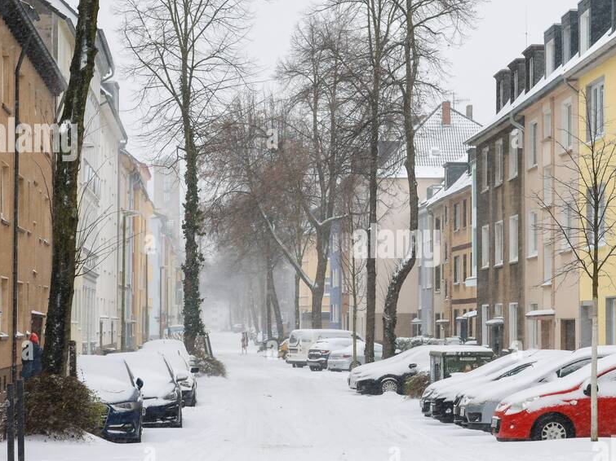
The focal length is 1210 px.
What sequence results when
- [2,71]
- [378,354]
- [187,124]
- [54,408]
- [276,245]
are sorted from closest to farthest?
[54,408] < [2,71] < [187,124] < [378,354] < [276,245]

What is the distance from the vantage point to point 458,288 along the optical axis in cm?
5533

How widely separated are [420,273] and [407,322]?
11924mm

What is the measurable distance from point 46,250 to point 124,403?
24384 mm

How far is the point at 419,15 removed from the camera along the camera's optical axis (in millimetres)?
37552

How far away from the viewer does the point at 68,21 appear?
45311 millimetres

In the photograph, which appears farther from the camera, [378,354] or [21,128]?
[378,354]

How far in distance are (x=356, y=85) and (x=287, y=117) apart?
19.4 metres

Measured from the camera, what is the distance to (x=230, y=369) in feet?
168

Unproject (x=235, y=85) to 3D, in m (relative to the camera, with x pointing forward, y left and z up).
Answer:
(41.19, 2.42, 4.85)

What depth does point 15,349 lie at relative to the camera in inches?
1337

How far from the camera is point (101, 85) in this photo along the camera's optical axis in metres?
63.3

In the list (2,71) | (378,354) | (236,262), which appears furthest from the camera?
(236,262)

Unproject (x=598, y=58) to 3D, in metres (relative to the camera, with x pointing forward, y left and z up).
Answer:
(31.02, -7.48, 4.46)

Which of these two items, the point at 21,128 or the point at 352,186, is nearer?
the point at 21,128

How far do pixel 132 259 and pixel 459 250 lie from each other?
31.4 meters

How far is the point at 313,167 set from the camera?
55053mm

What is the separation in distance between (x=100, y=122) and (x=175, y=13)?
2016cm

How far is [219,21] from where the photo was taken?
1619 inches

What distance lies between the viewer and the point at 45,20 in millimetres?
44059

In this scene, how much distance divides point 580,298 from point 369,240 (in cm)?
999

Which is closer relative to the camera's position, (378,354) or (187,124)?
(187,124)

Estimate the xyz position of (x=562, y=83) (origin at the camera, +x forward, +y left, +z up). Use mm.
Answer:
(33881, -7153, 4149)
